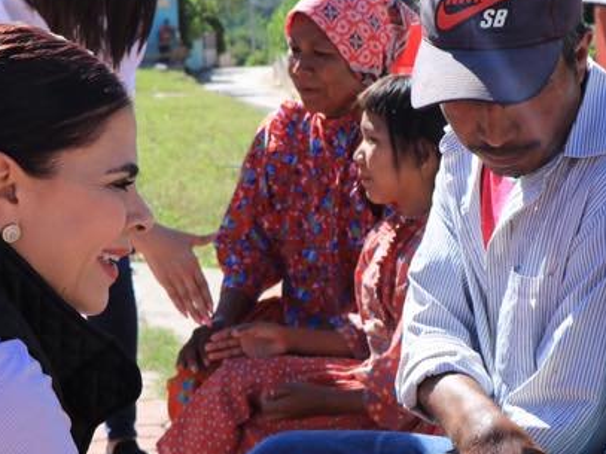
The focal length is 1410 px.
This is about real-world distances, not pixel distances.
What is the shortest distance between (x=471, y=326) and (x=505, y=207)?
272 millimetres

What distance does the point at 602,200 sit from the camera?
8.13 ft

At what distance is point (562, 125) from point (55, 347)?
1053 mm

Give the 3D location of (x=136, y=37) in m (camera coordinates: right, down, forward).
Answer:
(-0.41, -0.46, 3.50)

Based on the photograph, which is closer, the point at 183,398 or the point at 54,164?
the point at 54,164

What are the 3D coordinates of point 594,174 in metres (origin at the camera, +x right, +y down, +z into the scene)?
(0.52, -0.09, 2.51)

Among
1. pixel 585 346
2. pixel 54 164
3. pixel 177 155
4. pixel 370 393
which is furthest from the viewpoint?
pixel 177 155

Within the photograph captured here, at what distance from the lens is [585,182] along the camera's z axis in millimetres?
2512

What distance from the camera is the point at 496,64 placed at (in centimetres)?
249

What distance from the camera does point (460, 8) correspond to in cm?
253

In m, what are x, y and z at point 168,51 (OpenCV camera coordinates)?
(-4.63, -6.09, 49.41)

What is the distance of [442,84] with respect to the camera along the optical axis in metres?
2.54

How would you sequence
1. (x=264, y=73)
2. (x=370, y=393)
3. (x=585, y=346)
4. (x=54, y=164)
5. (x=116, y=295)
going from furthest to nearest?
(x=264, y=73), (x=116, y=295), (x=370, y=393), (x=585, y=346), (x=54, y=164)

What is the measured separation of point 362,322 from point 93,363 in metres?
1.71

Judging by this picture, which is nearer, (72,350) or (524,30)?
(72,350)

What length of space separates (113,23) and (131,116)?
1.53 m

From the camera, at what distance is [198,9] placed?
2128 inches

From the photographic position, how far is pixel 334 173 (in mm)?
3947

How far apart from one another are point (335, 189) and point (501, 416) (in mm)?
1603

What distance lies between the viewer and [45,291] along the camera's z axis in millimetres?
1923

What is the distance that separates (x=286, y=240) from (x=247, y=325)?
0.32 metres

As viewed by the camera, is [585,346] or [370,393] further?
[370,393]

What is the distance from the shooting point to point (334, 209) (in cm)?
394
